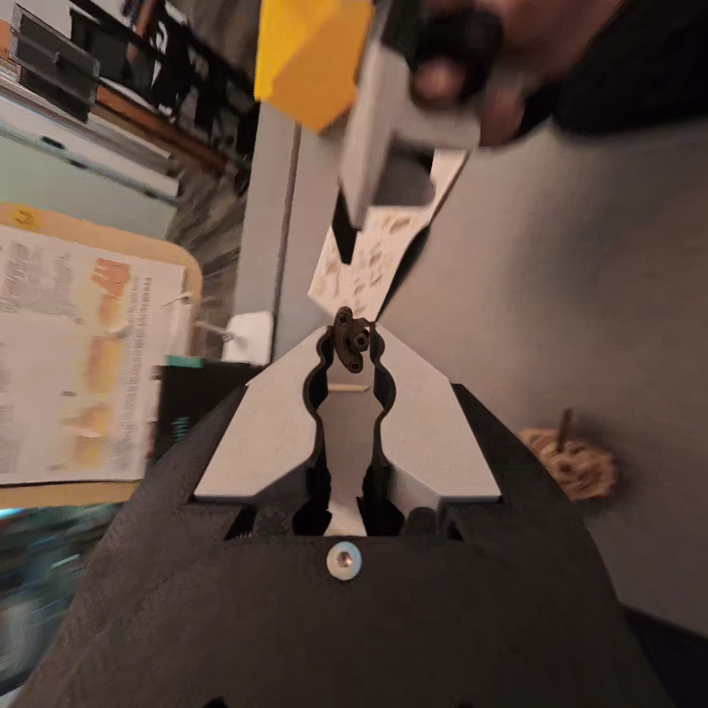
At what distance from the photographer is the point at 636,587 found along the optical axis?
180 mm

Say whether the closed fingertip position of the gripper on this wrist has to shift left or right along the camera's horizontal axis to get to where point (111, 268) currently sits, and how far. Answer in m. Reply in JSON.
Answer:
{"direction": "left", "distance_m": 0.302}

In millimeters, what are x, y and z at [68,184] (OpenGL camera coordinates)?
(-2996, 1774, -3116)

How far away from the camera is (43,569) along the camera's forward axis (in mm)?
3031

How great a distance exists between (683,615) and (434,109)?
29.7 cm

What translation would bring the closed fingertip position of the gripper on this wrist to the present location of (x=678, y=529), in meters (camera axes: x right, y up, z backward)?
(0.188, -0.116, -0.019)

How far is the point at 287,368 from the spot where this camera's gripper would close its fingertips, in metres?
0.058

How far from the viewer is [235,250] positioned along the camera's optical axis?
2.395m

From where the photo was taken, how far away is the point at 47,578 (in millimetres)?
2984

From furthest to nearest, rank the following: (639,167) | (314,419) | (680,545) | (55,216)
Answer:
1. (55,216)
2. (639,167)
3. (680,545)
4. (314,419)

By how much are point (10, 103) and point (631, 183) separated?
4599 millimetres

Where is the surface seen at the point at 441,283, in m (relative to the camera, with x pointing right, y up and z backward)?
(0.088, 0.071, -0.296)

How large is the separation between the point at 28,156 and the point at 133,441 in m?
4.236

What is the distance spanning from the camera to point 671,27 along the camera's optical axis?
0.187m

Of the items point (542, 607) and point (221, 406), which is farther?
point (221, 406)

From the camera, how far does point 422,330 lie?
1.000 ft

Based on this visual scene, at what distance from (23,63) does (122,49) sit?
94.4cm

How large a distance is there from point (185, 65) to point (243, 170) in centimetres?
59.4

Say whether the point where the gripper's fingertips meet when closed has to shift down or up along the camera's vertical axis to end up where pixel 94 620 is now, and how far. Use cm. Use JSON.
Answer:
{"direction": "down", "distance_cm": 5.7}

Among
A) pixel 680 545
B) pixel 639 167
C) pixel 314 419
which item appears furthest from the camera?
pixel 639 167

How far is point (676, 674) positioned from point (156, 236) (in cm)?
503.9

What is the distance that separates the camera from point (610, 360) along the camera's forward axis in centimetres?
20.1

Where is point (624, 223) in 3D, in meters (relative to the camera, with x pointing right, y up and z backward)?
(0.187, 0.090, -0.205)

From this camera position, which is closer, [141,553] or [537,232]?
[141,553]

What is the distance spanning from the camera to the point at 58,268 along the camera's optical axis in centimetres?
35.0

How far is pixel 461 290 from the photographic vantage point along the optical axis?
0.922 ft

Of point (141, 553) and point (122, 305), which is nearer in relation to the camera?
point (141, 553)
